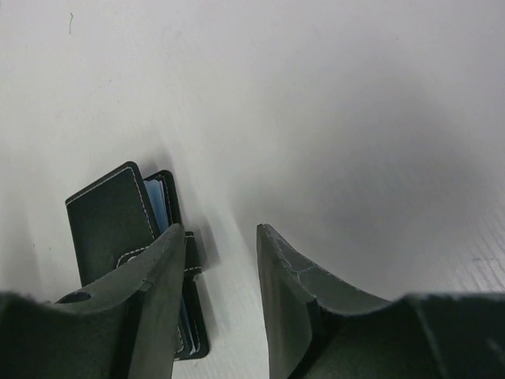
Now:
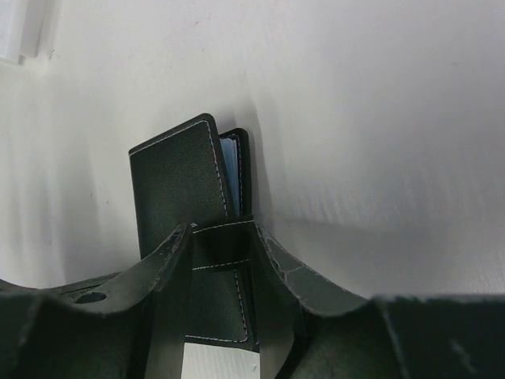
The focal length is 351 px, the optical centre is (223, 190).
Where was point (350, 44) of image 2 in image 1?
[228, 87]
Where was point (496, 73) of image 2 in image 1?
[325, 95]
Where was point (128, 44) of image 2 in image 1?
[55, 109]
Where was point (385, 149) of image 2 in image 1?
[264, 162]
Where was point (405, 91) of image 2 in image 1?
[271, 116]
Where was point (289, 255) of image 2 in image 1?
on the gripper
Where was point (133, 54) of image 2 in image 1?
[60, 116]
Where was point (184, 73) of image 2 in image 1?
[105, 126]
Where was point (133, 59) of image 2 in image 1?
[60, 120]
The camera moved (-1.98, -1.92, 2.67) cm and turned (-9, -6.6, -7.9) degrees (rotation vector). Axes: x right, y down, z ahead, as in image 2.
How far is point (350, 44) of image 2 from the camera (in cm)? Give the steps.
Match in image 1: (228, 87)
Lens distortion: small
With the camera's turn undone = (228, 87) rotated by (9, 6.6, 7.9) degrees = (289, 27)
Disparity in x = 289 - 350 = -61 px
Pixels from centre = 289 - 223 = 66 px
Depth = (focal length · move right - pixels from centre · move ahead) / disparity = (351 · (-1.98) - 66 · 2.67) / (-61) = (-694.98 - 176.22) / (-61) = -871.2 / (-61) = 14.3 cm
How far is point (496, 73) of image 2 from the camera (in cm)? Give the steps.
Match in image 1: (325, 95)
Lens distortion: small
With the camera's turn undone = (325, 95) rotated by (9, 6.6, 7.9) degrees = (395, 47)
Disparity in x = 395 - 496 = -101 px
Pixels from centre = 395 - 223 = 172 px
Depth = (focal length · move right - pixels from centre · move ahead) / disparity = (351 · (-1.98) - 172 · 2.67) / (-101) = (-694.98 - 459.24) / (-101) = -1154.22 / (-101) = 11.4 cm
